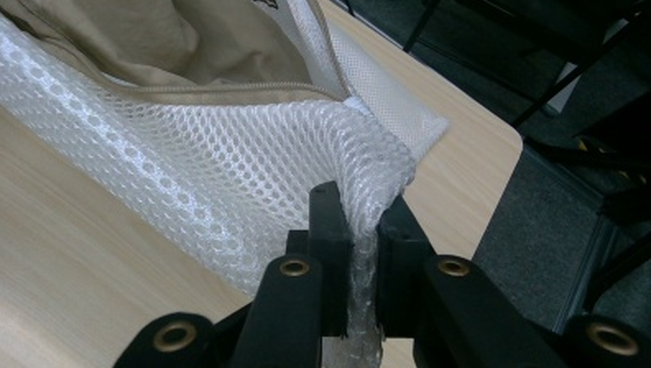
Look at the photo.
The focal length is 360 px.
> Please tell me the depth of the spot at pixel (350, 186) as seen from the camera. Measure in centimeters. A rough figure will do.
10
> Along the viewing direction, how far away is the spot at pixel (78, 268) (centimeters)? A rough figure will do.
31
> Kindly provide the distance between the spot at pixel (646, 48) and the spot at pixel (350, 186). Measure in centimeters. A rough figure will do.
207
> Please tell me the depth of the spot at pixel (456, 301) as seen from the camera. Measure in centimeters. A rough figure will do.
6
